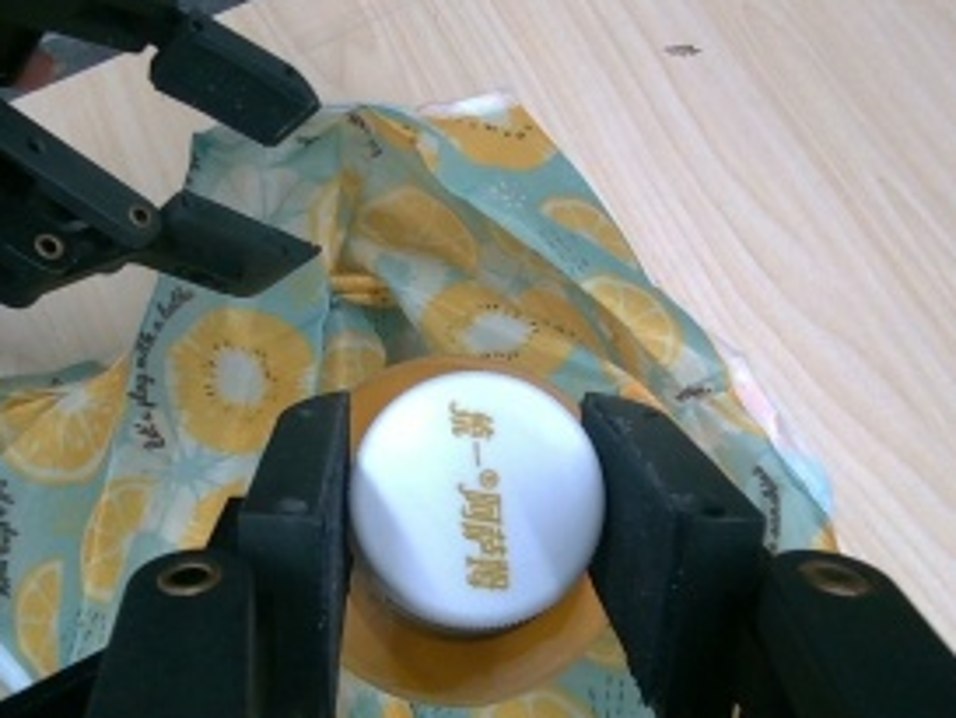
Looking at the white cap seen at x=478, y=481, how wide is it?
A: 8 mm
B: 30 mm
C: 19 mm
D: 12 mm
B: 30 mm
Which has more distance from the camera: the cloth seen at x=96, y=457 or the white cap seen at x=478, y=481?
A: the cloth
B: the white cap
A: the cloth
What is the true 3D distance from the white cap seen at x=478, y=481 to the cloth seen at x=96, y=457?
A: 164 mm
B: 347 mm
A: 164 mm
